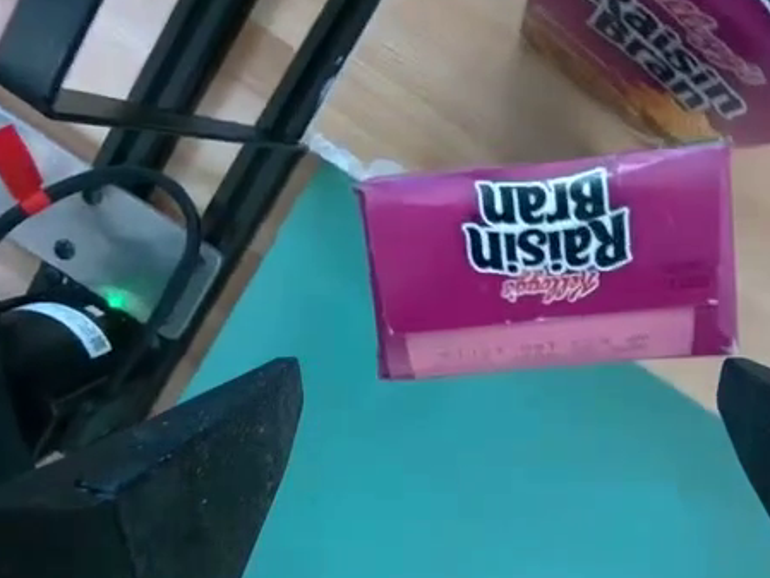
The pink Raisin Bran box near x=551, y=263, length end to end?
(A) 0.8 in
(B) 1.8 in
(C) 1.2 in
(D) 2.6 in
(D)

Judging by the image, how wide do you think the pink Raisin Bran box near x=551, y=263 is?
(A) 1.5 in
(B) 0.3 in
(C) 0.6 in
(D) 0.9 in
(A)

